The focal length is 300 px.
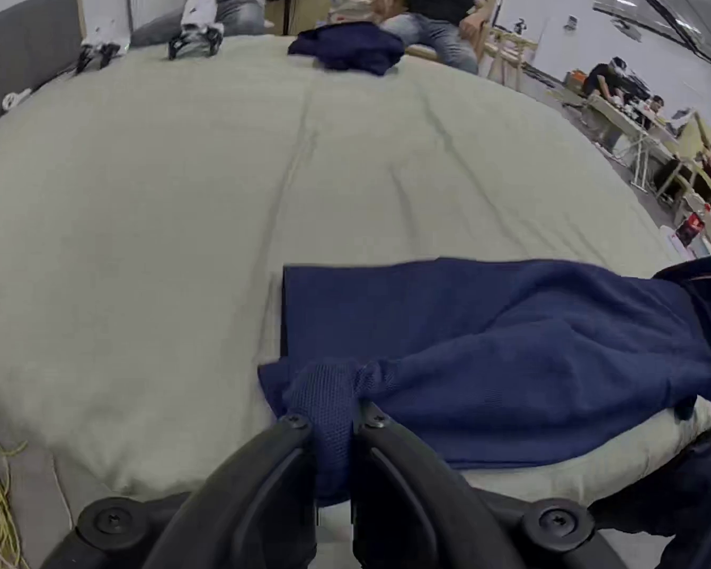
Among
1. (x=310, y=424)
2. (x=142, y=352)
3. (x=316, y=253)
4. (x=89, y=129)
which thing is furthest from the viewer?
(x=89, y=129)

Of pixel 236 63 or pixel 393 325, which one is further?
pixel 236 63

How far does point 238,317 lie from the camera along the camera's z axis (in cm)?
20.2

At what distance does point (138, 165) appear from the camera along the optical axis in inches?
11.13

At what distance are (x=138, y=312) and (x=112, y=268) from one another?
0.059 metres

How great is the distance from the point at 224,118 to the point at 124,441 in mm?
418

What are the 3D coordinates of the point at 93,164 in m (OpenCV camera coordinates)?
(-0.346, -0.158, 0.276)

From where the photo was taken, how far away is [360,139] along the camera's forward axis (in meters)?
0.374

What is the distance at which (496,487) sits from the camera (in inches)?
6.21

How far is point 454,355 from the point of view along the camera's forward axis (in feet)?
0.565

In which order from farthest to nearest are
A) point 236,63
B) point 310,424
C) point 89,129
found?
point 236,63
point 89,129
point 310,424

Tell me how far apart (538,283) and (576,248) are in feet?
0.517

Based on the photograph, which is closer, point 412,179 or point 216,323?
point 216,323

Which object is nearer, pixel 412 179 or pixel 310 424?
pixel 310 424

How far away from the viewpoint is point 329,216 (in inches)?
10.81

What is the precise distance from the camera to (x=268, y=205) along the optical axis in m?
0.270

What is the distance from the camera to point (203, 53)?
59.8 cm

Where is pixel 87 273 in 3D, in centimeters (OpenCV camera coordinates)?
(-23.3, -0.8, 19.3)

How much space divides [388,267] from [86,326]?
247mm

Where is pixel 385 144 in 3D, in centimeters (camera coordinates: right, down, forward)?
(4.3, -18.7, 37.5)

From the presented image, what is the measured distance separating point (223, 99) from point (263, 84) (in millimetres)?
100

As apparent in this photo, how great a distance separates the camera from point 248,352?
18.9 centimetres

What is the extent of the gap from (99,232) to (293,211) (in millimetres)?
199
